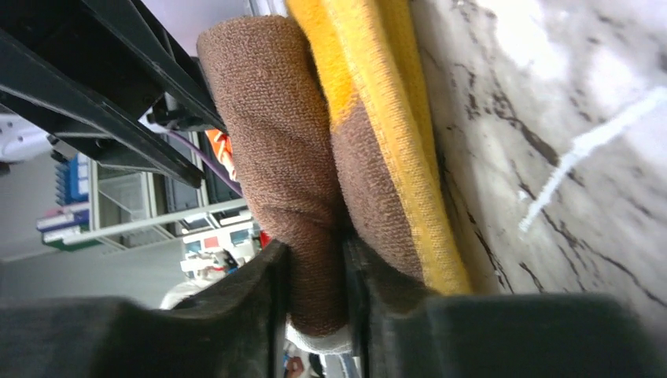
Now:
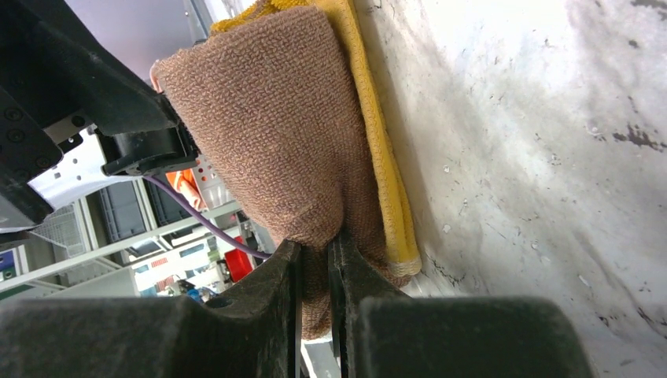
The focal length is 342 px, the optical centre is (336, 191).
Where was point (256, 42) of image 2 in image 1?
out of view
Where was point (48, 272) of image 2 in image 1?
[113, 232]
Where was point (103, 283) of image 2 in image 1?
[157, 250]
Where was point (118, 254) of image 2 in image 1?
[173, 225]
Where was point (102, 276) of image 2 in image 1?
[157, 243]
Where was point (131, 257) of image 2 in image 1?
[184, 230]
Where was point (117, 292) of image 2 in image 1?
[167, 261]
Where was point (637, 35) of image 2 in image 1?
out of view
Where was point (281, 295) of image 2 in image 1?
on the gripper
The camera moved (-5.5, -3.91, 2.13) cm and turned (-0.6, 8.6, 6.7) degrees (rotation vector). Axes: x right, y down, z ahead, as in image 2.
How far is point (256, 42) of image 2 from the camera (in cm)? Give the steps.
Same point in image 1: out of view, so can't triangulate
Depth by eye: about 10.4 cm
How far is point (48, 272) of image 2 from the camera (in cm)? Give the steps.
Same point in image 1: (113, 232)
Lens distortion: small
Corrected for the turn = (113, 232) rotated by (0.6, -8.6, -6.7) degrees = (39, 265)
Disparity in x = 39 - 48 = -9 px, too small to triangulate
Depth by eye: about 179.8 cm
